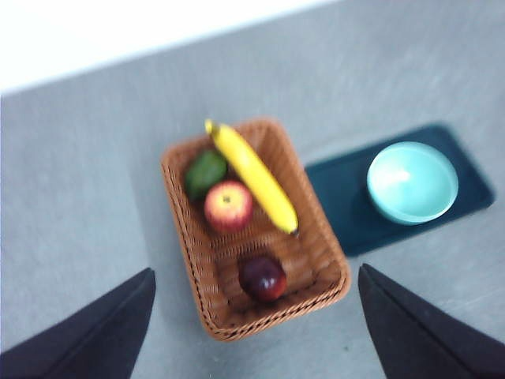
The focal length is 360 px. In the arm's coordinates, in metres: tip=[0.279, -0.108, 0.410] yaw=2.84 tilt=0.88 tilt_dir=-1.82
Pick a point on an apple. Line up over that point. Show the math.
Apple: pixel (229, 200)
Going straight down, the gripper lands at: (279, 365)
Offset right in the image ≈ -0.060 m
Offset up in the image ≈ 0.194 m
Image right, in the arm's axes = (cos(yaw), sin(yaw)) = (cos(2.84), sin(2.84)) = (-0.955, 0.297)
Image up, in the arm's axes = (-sin(yaw), cos(yaw)) = (-0.297, -0.955)
Move = offset right × image right + offset up × image up = -0.060 × (-0.955, 0.297) + 0.194 × (-0.297, -0.955) = (0.000, -0.203) m
Target = tip + move = (0.279, -0.108) + (0.000, -0.203) = (0.279, -0.311) m
Length of the move = √(0.000² + (-0.203)²) = 0.203 m
Already lined up (within 0.02 m)? 0.203 ≥ 0.02, so no
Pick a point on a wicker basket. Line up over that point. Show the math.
Wicker basket: pixel (312, 260)
Going straight down, the gripper lands at: (279, 365)
Offset right in the image ≈ 0.053 m
Offset up in the image ≈ 0.131 m
Image right, in the arm's axes = (cos(yaw), sin(yaw)) = (cos(2.84), sin(2.84)) = (-0.955, 0.297)
Image up, in the arm's axes = (-sin(yaw), cos(yaw)) = (-0.297, -0.955)
Move = offset right × image right + offset up × image up = 0.053 × (-0.955, 0.297) + 0.131 × (-0.297, -0.955) = (-0.090, -0.109) m
Target = tip + move = (0.279, -0.108) + (-0.090, -0.109) = (0.189, -0.217) m
Length of the move = √((-0.090)² + (-0.109)²) = 0.141 m
Already lined up (within 0.02 m)? 0.141 ≥ 0.02, so no
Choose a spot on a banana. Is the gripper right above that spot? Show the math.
Banana: pixel (239, 153)
Going straight down, the gripper lands at: (279, 365)
Offset right in the image ≈ -0.048 m
Offset up in the image ≈ 0.275 m
Image right, in the arm's axes = (cos(yaw), sin(yaw)) = (cos(2.84), sin(2.84)) = (-0.955, 0.297)
Image up, in the arm's axes = (-sin(yaw), cos(yaw)) = (-0.297, -0.955)
Move = offset right × image right + offset up × image up = -0.048 × (-0.955, 0.297) + 0.275 × (-0.297, -0.955) = (-0.036, -0.277) m
Target = tip + move = (0.279, -0.108) + (-0.036, -0.277) = (0.243, -0.385) m
Length of the move = √((-0.036)² + (-0.277)²) = 0.279 m
Lined up (within 0.02 m)? 0.279 ≥ 0.02, so no
